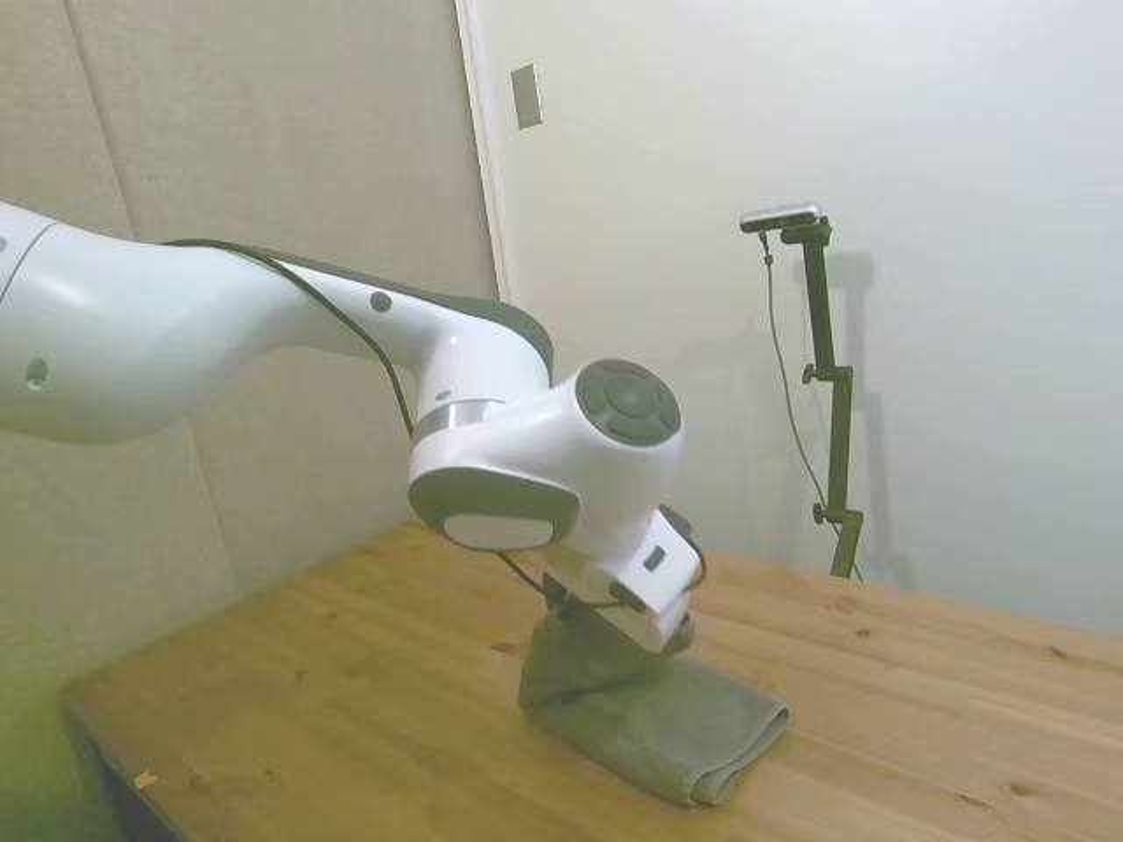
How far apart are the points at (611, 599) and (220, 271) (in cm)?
37.2
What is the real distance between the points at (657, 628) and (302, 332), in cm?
33.6
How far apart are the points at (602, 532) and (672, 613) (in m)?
0.109
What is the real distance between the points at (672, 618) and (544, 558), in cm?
12.4
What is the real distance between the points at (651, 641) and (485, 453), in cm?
24.8
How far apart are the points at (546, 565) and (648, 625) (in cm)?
10.5
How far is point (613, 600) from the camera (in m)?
0.564
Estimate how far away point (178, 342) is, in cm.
34.6
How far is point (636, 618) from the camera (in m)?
0.558
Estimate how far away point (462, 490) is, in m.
0.413
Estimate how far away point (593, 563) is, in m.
0.502
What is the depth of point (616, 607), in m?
0.568
